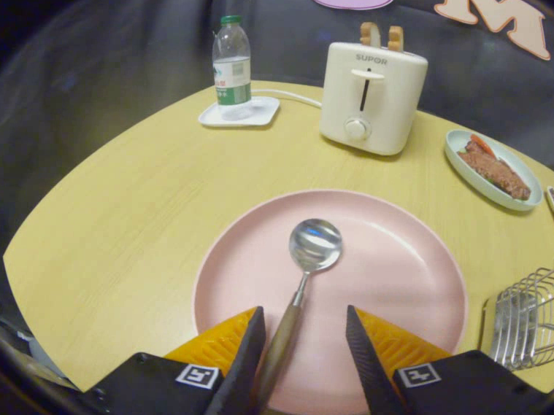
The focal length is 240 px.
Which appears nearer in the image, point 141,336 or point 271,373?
point 271,373

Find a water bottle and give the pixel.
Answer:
[231, 66]

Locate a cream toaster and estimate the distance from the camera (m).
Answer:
(371, 95), 0.241 m

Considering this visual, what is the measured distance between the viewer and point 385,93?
9.07 inches

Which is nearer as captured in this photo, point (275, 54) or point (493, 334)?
point (493, 334)

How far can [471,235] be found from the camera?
205 mm

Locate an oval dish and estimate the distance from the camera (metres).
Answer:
(492, 168), 0.233 metres

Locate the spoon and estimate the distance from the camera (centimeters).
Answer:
(307, 265), 18.7 centimeters

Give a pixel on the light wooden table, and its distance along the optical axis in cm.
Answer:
(132, 200), 27.6 cm

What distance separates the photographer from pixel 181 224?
24.3cm

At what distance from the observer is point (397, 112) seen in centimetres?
24.3

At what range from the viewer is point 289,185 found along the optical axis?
27.4cm

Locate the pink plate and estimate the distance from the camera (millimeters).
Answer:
[401,273], 177 millimeters

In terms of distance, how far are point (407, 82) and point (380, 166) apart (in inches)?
5.36

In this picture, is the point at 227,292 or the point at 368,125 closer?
the point at 227,292

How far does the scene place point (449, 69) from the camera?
14.73 inches

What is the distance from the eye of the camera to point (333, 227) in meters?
0.207

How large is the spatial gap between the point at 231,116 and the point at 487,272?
0.465 meters

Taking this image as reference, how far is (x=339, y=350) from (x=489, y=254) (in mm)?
208

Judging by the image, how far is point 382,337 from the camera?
3.71 inches

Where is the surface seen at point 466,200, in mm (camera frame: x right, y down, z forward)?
(246, -13, 242)

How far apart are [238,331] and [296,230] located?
0.369 ft

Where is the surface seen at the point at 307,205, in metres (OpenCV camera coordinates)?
(0.029, -0.002, 0.224)
